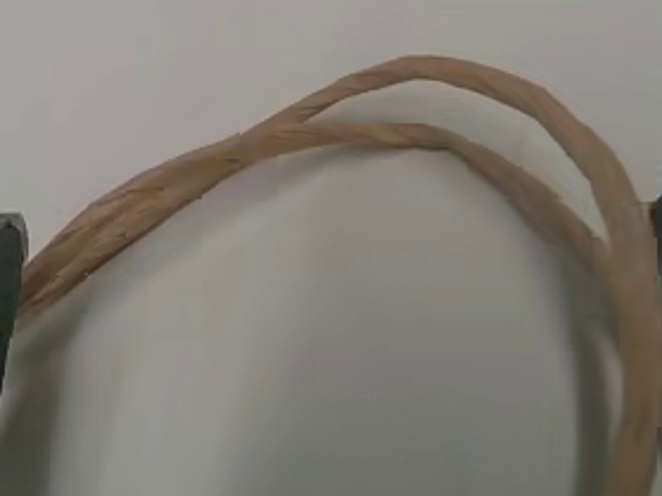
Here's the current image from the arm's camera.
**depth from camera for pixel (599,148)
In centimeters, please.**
11.1

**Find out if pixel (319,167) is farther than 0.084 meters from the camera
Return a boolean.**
true

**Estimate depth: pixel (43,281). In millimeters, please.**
124

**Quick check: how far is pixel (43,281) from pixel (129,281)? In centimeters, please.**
1.1

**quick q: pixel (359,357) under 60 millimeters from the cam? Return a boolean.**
false

